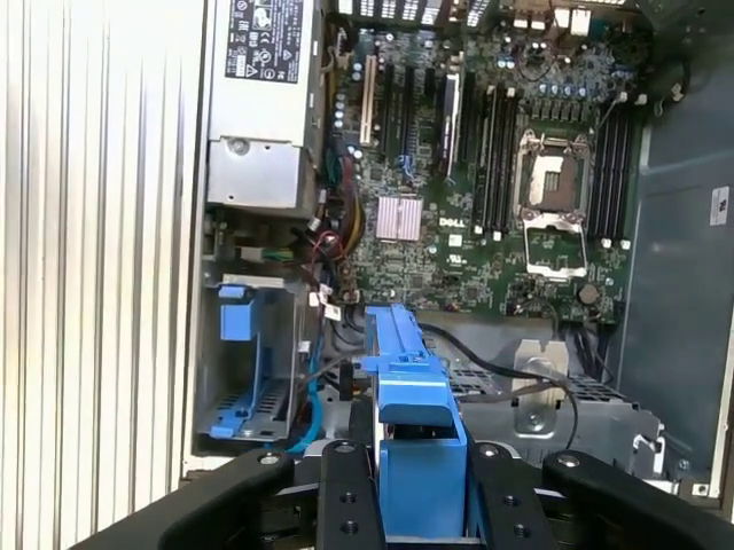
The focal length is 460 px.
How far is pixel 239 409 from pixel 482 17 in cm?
42.4

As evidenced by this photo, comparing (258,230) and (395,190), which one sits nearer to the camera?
(258,230)

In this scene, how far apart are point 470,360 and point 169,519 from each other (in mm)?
438

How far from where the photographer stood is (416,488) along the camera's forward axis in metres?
0.111

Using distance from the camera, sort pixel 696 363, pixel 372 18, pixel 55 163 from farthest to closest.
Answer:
pixel 55 163, pixel 372 18, pixel 696 363

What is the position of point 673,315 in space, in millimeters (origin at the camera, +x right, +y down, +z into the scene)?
(281, 31, 411)

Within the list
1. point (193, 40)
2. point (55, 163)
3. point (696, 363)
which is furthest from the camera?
point (55, 163)

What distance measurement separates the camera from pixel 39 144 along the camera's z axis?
19.23 inches

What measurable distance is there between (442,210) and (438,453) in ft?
1.271

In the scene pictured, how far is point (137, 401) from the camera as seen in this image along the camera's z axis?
0.502m

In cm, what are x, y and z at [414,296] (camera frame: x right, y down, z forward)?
(5.1, 1.6, 48.4)

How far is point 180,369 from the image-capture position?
12.84 inches

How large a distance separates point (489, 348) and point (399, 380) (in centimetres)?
40.0

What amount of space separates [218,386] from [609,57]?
0.504 metres

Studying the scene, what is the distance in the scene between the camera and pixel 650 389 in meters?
0.436

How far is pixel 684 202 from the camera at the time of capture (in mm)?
412

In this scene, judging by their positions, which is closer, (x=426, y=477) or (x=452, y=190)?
(x=426, y=477)

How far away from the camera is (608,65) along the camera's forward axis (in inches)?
18.51

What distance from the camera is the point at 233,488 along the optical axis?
0.311 feet

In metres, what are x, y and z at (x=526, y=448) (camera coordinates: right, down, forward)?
(0.144, 0.151, 0.407)

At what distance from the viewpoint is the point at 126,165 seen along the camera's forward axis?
0.489 meters

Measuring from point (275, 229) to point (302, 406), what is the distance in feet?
0.562

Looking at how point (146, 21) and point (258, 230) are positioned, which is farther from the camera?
point (146, 21)
